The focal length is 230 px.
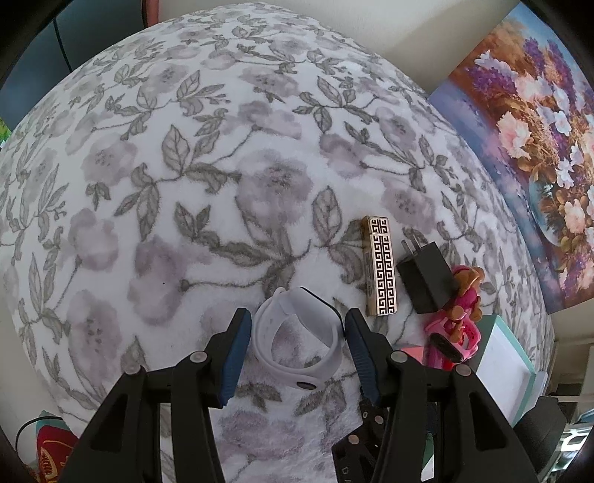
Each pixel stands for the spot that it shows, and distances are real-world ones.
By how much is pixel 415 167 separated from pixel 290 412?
0.914ft

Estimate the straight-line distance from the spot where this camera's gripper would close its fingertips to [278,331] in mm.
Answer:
35

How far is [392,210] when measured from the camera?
8.04 inches

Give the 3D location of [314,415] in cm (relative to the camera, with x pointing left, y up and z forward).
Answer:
(-1.5, -12.7, 14.7)

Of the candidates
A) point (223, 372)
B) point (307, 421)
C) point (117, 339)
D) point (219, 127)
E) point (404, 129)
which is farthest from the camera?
point (404, 129)

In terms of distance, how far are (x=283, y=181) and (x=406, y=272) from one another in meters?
0.13

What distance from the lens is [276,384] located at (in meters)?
0.15

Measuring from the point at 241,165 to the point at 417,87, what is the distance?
0.38 metres

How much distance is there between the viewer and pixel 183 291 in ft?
0.48

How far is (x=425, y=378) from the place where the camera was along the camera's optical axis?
6.0 centimetres

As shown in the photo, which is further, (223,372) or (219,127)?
(219,127)

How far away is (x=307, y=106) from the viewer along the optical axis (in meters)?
0.21

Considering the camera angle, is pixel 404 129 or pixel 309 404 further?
pixel 404 129

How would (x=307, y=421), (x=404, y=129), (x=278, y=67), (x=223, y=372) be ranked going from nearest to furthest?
(x=223, y=372), (x=307, y=421), (x=278, y=67), (x=404, y=129)

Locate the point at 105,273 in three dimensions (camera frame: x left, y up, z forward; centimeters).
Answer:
(15.0, -1.4, 13.2)

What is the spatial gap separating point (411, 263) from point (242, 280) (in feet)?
0.45

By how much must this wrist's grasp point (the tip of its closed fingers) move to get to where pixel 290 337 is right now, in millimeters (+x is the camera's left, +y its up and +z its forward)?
(4, -25, 27)

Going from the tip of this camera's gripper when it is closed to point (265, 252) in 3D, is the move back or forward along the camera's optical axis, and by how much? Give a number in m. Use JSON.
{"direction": "forward", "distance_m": 0.036}

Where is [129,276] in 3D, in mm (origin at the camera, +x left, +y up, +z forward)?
(126, -16, 137)

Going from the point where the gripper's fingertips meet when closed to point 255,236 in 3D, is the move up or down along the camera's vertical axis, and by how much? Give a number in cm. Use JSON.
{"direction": "up", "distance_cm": 4.9}

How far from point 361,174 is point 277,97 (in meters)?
0.13

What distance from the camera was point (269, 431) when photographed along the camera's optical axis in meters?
0.14

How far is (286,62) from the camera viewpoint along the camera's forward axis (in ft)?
0.75

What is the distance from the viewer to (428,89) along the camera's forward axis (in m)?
0.30

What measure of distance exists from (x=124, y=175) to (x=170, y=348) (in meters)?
0.15

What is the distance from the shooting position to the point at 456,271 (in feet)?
0.62

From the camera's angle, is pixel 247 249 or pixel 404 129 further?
pixel 404 129
